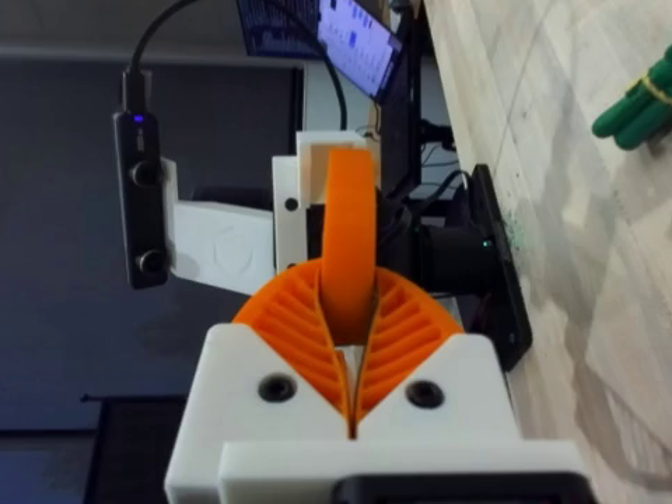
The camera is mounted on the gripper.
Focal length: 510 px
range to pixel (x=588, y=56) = 32.3 centimeters
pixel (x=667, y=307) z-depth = 25.5 centimeters
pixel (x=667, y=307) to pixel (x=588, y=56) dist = 16.7 centimeters
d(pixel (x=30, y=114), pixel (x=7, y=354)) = 100.8 centimeters
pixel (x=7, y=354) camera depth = 183.0 centimeters
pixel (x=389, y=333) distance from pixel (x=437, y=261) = 31.2 centimeters
